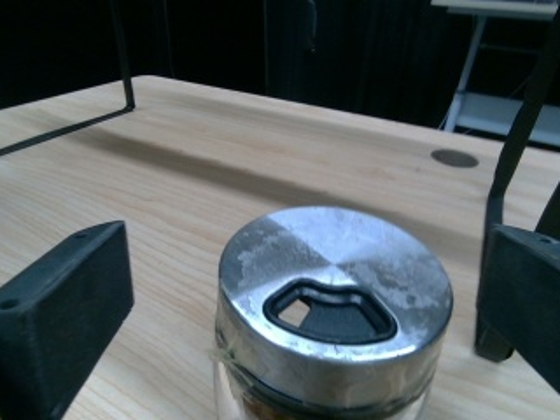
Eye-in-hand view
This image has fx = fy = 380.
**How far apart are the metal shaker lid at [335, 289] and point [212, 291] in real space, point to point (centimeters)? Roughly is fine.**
16cm

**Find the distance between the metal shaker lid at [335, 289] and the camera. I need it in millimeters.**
83mm

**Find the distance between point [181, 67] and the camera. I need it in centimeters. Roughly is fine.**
152cm

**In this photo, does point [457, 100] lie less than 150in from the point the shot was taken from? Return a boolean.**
true

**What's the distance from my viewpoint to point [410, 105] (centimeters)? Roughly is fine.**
198cm

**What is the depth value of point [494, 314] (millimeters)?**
92mm

